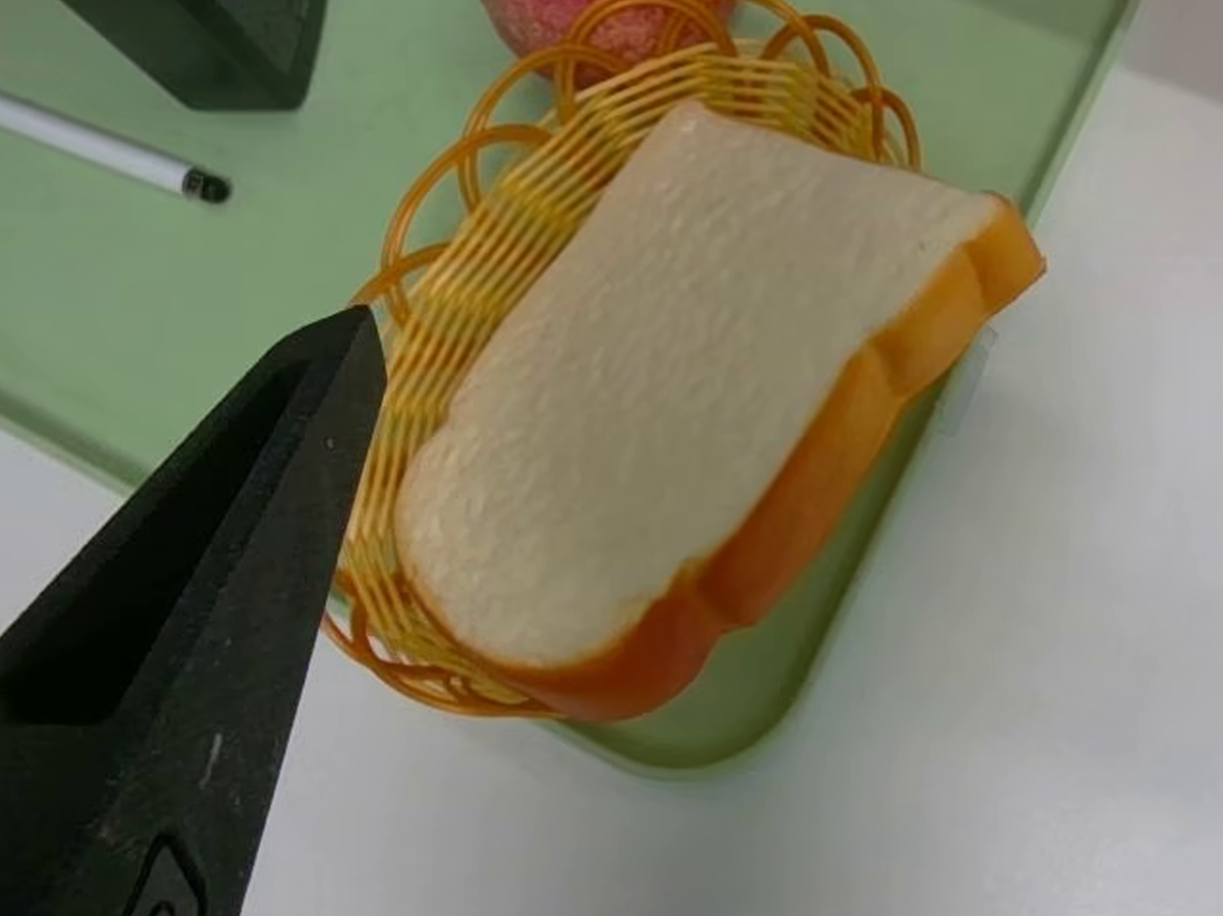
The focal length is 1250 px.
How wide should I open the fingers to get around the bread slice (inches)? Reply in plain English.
Probably around 5.0 in.

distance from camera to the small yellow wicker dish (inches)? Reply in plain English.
I'd say 11.8 in.

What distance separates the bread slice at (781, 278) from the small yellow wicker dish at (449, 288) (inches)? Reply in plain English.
3.5 in

